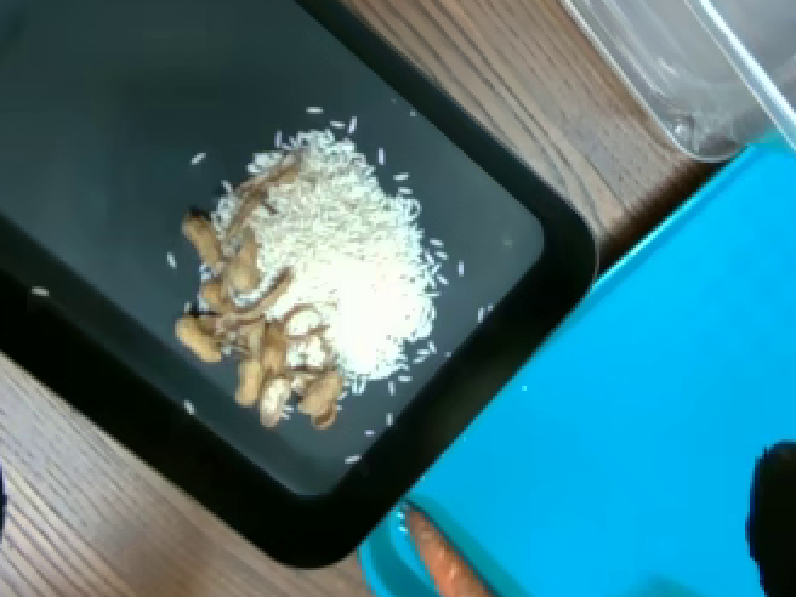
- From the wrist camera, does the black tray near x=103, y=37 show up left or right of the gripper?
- Left
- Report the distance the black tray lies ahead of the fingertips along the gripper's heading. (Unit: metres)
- 0.248 m
